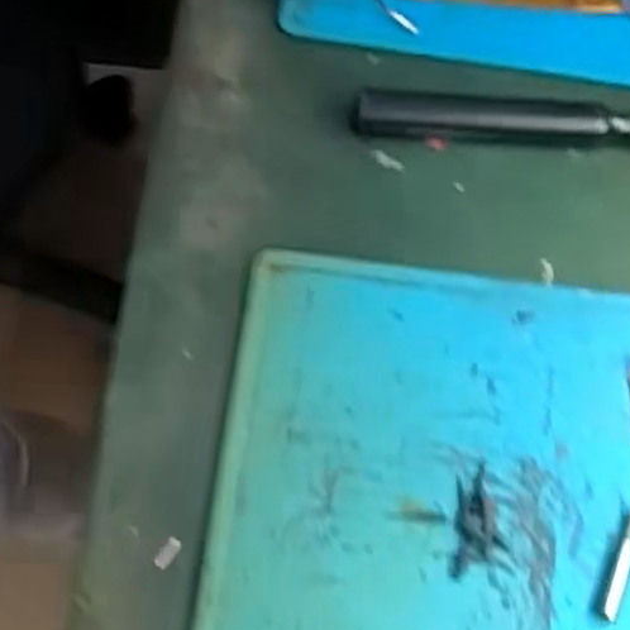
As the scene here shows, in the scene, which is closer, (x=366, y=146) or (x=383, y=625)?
(x=383, y=625)

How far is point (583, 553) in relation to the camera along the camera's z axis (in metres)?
0.309

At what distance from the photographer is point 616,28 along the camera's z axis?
406 mm

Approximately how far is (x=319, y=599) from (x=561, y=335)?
129 millimetres

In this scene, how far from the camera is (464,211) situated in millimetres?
371

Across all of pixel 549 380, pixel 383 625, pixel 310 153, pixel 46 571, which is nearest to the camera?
pixel 383 625

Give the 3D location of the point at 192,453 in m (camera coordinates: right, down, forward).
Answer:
(-0.042, 0.048, 0.321)

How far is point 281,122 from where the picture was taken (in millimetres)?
379

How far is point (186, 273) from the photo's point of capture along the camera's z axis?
1.149 feet

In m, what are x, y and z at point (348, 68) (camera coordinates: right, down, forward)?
(0.014, -0.102, 0.390)

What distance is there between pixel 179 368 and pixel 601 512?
0.504ft

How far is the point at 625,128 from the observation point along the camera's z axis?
0.374 metres

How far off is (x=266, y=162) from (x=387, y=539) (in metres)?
0.155

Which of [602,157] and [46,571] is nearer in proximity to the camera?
[602,157]

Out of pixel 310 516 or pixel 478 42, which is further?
pixel 478 42

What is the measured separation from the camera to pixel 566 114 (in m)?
0.374

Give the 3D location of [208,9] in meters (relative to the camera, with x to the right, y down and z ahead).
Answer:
(-0.046, -0.131, 0.403)

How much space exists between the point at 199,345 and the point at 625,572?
16.2 centimetres

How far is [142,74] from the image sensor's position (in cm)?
127.3

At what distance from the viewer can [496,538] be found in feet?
1.017

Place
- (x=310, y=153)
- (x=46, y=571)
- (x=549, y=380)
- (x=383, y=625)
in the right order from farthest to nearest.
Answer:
(x=46, y=571) → (x=310, y=153) → (x=549, y=380) → (x=383, y=625)

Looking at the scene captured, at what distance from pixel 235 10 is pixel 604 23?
15.8 cm

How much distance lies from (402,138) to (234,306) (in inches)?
3.85
